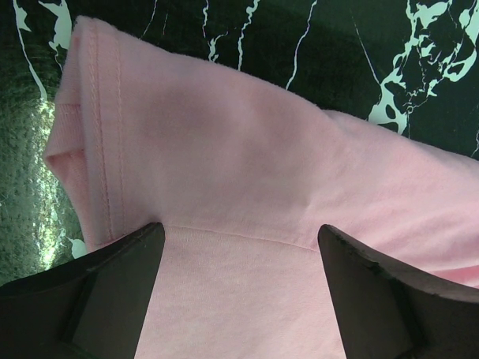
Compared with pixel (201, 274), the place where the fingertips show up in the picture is higher.
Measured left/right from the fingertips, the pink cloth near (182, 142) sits 1 inch to the left.
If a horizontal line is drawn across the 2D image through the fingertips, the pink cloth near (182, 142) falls above it.
